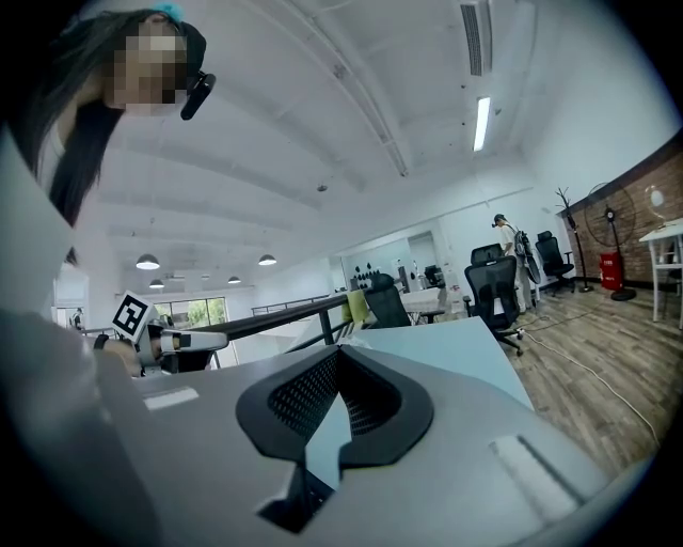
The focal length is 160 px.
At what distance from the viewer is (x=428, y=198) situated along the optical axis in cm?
317.5

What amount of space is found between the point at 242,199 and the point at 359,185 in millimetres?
2854

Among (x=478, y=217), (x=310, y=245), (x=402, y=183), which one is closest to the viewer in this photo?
(x=478, y=217)

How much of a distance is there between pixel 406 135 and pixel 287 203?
312.6cm

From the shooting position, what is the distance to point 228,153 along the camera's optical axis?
213.6 cm

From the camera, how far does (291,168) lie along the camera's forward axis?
2902 millimetres

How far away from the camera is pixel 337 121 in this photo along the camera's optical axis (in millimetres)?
2010

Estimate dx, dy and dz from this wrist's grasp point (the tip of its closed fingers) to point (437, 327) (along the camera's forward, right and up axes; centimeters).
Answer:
(66.9, 51.8, -26.9)

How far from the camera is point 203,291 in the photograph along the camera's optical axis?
554.0cm

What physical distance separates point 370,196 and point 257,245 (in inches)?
166.76

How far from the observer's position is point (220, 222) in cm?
373.1

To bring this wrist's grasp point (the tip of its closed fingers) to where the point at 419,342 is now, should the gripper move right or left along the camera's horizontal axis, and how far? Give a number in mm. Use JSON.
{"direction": "right", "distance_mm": 359}

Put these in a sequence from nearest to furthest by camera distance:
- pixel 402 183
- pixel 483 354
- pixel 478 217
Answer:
1. pixel 483 354
2. pixel 478 217
3. pixel 402 183

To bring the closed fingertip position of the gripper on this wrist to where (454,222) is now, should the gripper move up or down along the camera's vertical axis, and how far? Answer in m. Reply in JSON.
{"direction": "up", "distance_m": 1.026}

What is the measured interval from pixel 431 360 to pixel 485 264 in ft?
4.208

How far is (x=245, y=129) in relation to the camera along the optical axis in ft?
5.975

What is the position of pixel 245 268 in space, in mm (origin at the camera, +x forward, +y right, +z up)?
(6374, -4198, -23)

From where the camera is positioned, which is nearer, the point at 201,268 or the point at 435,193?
the point at 435,193

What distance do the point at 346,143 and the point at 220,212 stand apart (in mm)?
3432

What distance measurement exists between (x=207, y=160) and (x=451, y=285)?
604.9 centimetres

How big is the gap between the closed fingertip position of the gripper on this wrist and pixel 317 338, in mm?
986

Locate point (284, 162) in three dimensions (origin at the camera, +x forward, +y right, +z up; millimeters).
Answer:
(2715, -1139, 2050)

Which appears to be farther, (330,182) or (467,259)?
(330,182)

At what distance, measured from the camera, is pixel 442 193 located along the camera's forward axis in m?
2.996

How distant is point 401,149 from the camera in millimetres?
2552

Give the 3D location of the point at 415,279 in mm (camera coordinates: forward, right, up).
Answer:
(4796, 2283, -351)

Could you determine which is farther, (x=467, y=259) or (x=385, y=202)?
(x=385, y=202)
